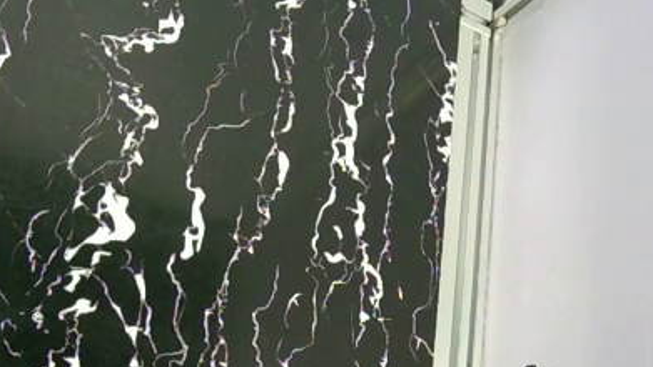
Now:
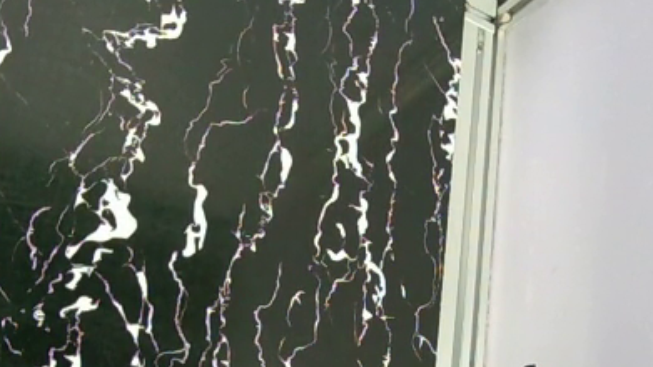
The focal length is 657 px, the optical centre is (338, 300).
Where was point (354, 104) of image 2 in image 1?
[351, 107]
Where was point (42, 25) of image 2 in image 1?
[41, 30]
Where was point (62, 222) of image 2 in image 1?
[61, 225]
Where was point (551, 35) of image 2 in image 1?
[547, 39]
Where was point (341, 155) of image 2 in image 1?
[338, 158]
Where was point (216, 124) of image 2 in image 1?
[213, 127]
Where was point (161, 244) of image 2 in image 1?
[159, 246]
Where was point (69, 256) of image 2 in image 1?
[67, 258]
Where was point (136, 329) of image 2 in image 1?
[134, 331]
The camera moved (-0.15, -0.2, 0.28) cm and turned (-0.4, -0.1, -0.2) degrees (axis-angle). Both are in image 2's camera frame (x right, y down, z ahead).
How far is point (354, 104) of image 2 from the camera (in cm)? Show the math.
Same point in image 1: (351, 107)
Lens distortion: small
Corrected for the turn = (351, 107) rotated by (0.4, 0.1, 0.2) degrees = (353, 102)
Parallax in y = 102 - 104 = -2 px, too small to triangulate
Depth by eye ~ 52.5 cm
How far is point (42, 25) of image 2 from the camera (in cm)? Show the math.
Same point in image 1: (41, 30)
Lens distortion: small
Corrected for the turn = (41, 30) rotated by (0.4, 0.1, 0.2) degrees = (42, 24)
Parallax in y = 24 - 25 = -1 px, too small to triangulate
Depth by eye ~ 42.1 cm
